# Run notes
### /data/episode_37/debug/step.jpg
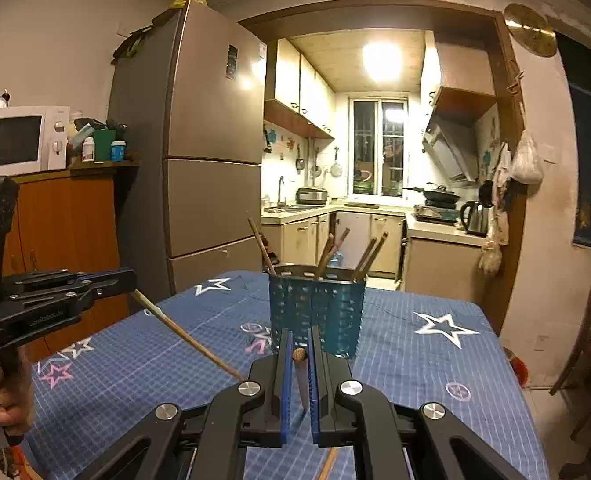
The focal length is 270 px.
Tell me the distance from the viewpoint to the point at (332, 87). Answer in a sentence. I'd say 3.06 meters.
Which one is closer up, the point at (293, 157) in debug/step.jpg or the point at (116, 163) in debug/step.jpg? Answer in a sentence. The closer one is the point at (116, 163) in debug/step.jpg.
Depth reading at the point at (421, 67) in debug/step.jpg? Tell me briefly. Maybe 2.09 meters.
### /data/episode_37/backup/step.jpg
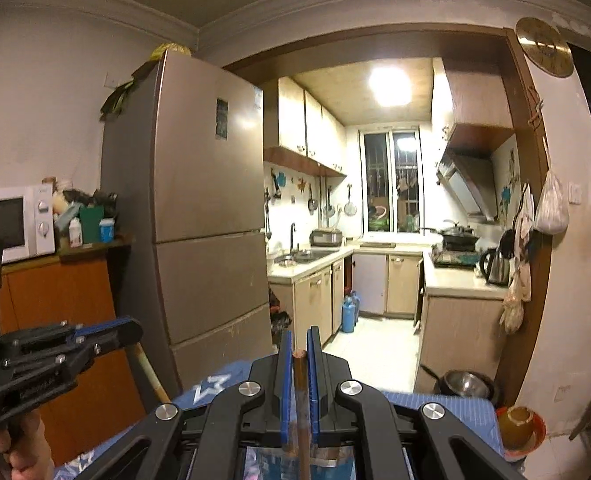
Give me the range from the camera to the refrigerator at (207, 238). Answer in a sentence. That's 0.94 meters.
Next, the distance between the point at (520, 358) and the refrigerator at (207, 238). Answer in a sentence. That's roughly 1.53 meters.
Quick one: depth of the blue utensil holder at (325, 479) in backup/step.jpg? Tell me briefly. 0.26 meters or so.
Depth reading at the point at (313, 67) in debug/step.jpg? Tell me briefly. Looks like 2.43 meters.
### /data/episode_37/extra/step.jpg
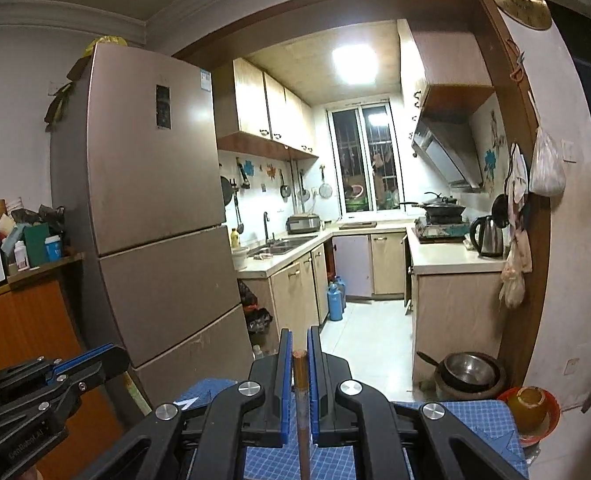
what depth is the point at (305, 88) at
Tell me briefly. 2.52 meters from the camera.
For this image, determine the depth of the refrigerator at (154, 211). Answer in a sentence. Its depth is about 0.77 meters.
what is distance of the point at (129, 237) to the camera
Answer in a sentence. It's roughly 0.69 meters from the lens.
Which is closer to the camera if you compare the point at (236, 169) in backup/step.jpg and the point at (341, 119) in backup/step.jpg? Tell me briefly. Closer: the point at (236, 169) in backup/step.jpg
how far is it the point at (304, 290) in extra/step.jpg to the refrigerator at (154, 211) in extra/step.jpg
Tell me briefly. Just about 1.39 meters.
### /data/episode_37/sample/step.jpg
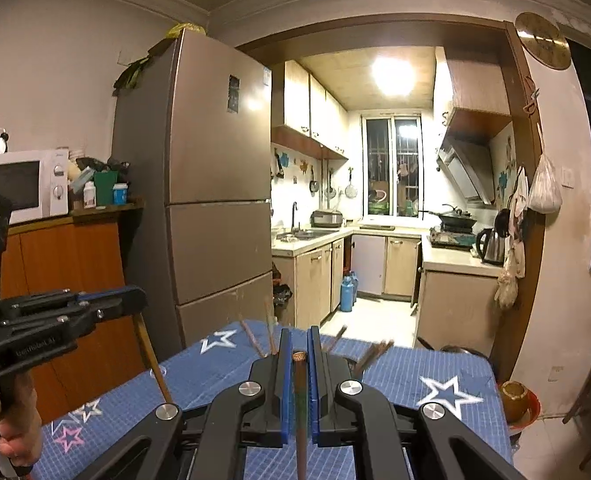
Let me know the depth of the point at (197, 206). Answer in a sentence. It's roughly 0.91 meters from the lens.
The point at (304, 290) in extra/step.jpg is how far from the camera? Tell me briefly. 1.98 meters.
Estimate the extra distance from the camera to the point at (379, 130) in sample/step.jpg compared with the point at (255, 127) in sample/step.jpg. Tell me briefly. 2.09 meters farther.
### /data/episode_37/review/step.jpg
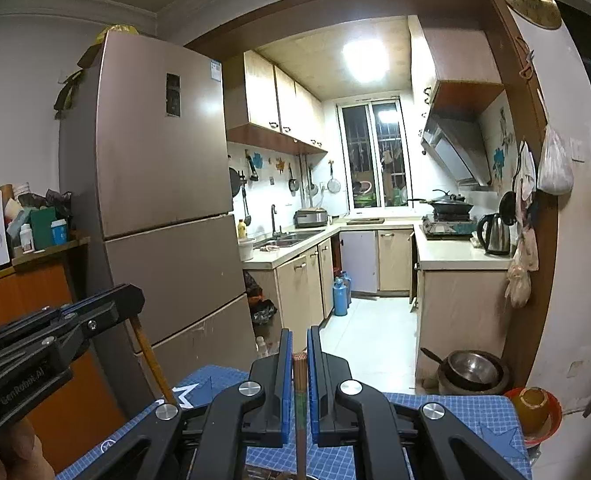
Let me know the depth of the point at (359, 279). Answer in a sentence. It's about 2.83 meters away.
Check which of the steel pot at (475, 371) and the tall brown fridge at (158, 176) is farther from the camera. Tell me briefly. Farther: the steel pot
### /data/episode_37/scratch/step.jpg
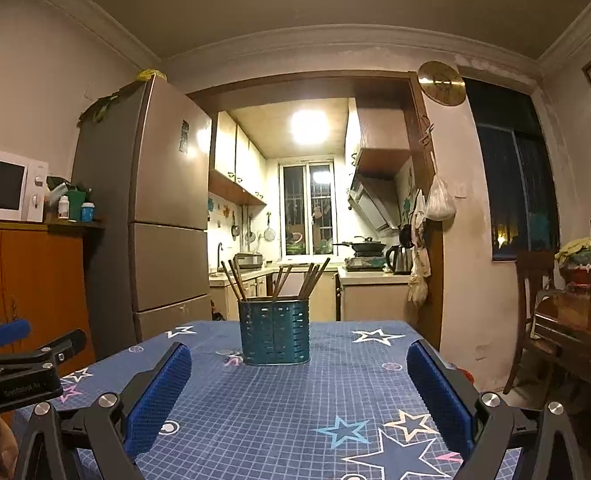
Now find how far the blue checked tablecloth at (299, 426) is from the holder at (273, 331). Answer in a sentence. The distance is about 0.25 meters.
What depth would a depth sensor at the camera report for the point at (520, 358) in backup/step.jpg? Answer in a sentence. I'd say 0.88 meters.
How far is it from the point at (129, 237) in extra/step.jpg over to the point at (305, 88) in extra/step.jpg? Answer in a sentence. That's roughly 2.49 meters.
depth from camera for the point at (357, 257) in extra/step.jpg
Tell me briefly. About 2.76 meters from the camera.
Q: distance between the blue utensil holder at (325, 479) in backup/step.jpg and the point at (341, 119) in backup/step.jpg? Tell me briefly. 3.36 meters or so.
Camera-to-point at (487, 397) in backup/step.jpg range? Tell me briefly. Estimated at 0.95 meters.
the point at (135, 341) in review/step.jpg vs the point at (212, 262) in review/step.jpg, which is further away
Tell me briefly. Probably the point at (212, 262) in review/step.jpg.
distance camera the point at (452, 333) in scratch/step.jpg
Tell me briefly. Depth: 1.33 meters.
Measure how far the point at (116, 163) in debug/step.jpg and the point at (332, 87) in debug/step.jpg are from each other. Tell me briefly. Around 3.02 meters.
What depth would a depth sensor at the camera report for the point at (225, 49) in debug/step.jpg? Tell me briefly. Estimated at 0.92 meters.
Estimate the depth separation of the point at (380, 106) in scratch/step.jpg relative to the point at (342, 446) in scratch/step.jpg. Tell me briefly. Close to 1.50 meters.
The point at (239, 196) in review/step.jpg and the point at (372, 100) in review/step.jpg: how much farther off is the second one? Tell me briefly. Roughly 0.70 meters farther from the camera.
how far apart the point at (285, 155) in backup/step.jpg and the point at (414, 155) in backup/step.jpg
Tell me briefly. About 1.88 meters, straight-line.
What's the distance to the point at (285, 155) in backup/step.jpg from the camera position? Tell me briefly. 2.11 meters or so.
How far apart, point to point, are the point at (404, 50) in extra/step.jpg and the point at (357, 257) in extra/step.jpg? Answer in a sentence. It's about 2.02 meters.
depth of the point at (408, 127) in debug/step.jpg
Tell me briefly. Around 3.07 meters.
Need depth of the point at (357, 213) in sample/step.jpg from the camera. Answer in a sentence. The camera is 3.40 meters from the point at (357, 213) in sample/step.jpg.
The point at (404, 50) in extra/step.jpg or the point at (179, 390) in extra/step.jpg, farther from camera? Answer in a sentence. The point at (404, 50) in extra/step.jpg, it's more distant.
